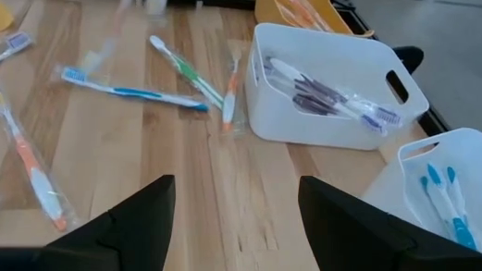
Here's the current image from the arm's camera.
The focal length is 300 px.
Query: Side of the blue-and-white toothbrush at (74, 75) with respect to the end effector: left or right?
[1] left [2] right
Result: 1
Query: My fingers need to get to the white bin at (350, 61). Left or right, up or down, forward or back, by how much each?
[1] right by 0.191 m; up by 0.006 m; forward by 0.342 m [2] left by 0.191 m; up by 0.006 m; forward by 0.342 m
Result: 1
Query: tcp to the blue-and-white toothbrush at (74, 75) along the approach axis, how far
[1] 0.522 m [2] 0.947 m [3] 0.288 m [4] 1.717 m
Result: 3
